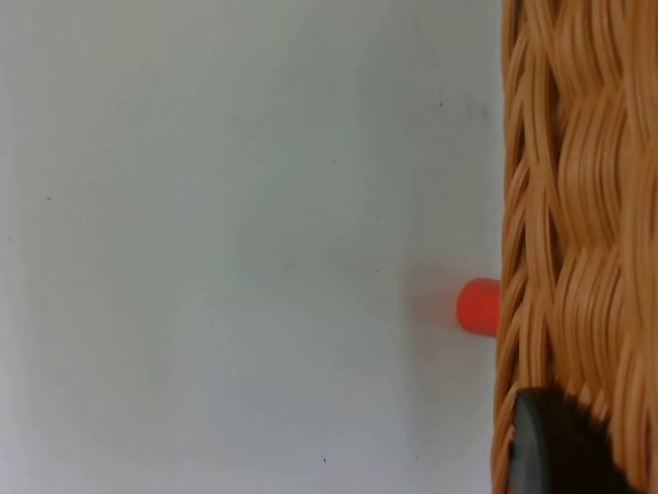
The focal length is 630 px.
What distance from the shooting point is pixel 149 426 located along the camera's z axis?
253 mm

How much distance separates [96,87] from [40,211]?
51 mm

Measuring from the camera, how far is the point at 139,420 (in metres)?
0.251

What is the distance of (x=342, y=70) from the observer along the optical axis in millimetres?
290

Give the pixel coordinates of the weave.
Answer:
[576,206]

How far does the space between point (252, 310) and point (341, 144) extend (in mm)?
86

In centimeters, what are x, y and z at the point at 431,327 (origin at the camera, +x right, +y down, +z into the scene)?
(4.9, 3.5, 31.5)

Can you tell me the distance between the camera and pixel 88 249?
0.794ft

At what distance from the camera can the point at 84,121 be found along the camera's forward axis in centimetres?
24.1

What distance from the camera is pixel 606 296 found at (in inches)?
3.86

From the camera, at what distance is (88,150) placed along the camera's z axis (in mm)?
242

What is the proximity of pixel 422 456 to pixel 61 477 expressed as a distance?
0.164m

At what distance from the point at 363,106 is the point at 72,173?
0.131 m

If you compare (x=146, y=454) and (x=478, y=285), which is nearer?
(x=146, y=454)

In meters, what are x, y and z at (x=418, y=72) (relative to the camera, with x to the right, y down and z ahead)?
(0.042, -0.091, 0.309)

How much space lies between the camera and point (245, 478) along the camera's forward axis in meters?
0.271

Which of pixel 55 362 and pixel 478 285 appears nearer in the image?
pixel 55 362

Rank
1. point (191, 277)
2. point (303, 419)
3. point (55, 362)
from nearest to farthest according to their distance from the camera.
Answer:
point (55, 362)
point (191, 277)
point (303, 419)
